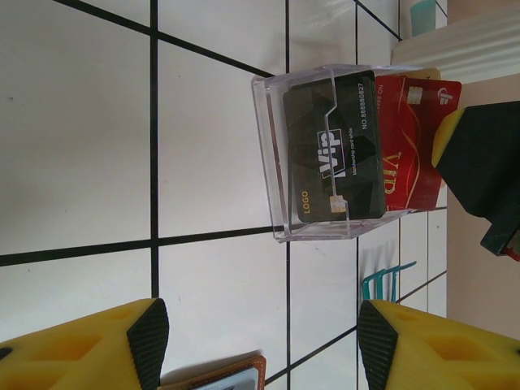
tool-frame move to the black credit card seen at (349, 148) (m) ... right: 0.054, up: 0.011, forward: 0.123
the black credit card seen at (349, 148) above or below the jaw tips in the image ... above
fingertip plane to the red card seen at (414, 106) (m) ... 0.138
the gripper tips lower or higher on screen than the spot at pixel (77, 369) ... higher
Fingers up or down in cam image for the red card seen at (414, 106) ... up
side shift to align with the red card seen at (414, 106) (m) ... right: 0.097
